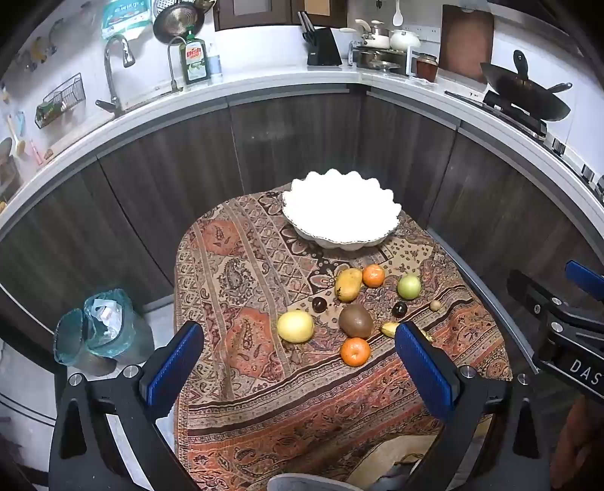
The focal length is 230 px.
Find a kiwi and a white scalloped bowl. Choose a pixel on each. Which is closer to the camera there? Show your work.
Kiwi: at (355, 321), depth ≈ 35.5 cm
White scalloped bowl: at (334, 210), depth ≈ 59.5 cm
Depths: 35.5 < 59.5
Closer to the camera: kiwi
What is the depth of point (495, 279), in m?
0.441
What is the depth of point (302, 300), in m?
0.434
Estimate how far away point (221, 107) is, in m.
0.502
